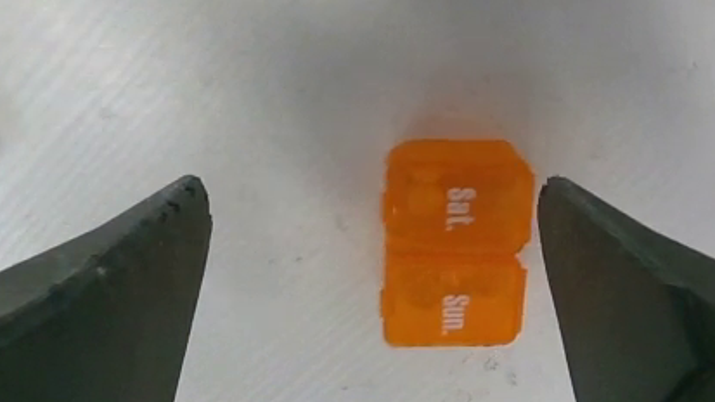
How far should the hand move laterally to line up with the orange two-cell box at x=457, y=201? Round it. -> 0.02 meters to the right
